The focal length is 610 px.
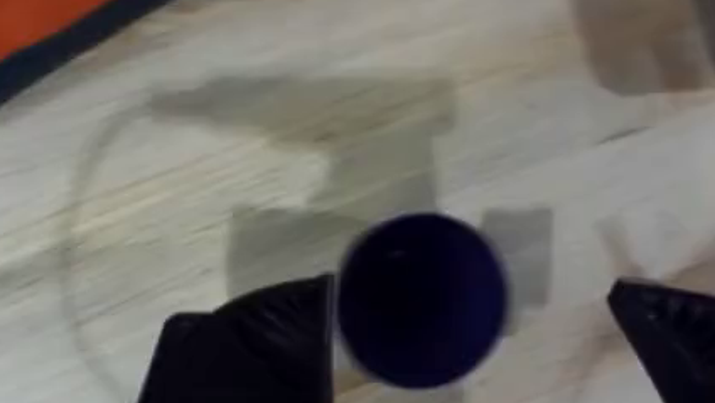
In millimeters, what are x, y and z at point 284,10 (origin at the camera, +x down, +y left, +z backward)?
(-107, 42, -354)

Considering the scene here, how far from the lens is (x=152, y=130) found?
34.8 centimetres

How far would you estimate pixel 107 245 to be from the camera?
0.346 meters

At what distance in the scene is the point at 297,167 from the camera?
356 millimetres

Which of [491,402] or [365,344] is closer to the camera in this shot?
[365,344]

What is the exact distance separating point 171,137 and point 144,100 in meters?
0.025

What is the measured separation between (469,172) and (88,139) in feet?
0.719

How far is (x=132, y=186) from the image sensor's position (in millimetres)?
347

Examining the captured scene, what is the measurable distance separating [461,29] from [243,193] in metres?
0.157

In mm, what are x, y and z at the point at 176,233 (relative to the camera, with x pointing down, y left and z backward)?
(19, 104, -350)

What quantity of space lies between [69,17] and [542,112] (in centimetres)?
26.1

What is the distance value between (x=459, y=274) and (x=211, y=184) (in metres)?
0.150

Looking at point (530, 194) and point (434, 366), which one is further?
point (530, 194)

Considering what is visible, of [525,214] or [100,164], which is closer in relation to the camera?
[100,164]

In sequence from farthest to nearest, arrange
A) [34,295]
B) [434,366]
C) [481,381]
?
[481,381]
[34,295]
[434,366]

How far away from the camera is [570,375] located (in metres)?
0.376

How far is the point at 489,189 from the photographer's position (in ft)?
1.208

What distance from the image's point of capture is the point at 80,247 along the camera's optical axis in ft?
1.129

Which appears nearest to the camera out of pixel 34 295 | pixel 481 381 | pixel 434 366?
pixel 434 366

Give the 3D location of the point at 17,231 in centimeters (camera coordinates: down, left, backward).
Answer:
(1.7, 19.2, -34.0)

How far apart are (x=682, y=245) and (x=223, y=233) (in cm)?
27.7

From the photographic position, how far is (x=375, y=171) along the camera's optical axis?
36.1 centimetres

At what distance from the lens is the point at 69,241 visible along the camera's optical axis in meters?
0.343
